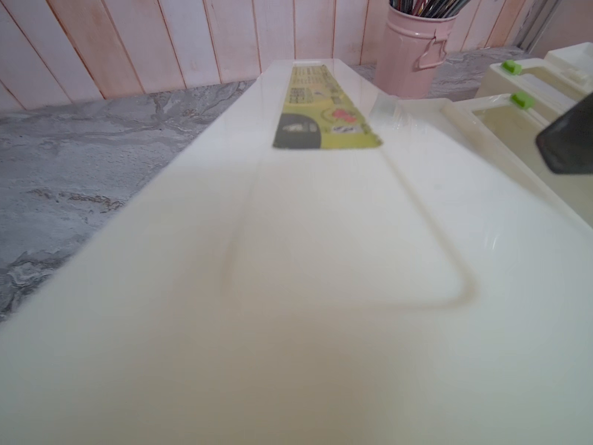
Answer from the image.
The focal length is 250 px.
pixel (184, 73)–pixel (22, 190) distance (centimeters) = 28
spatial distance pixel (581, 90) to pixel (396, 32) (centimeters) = 22
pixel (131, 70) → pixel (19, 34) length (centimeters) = 13
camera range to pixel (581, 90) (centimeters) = 27
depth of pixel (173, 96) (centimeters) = 42
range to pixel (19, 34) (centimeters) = 37
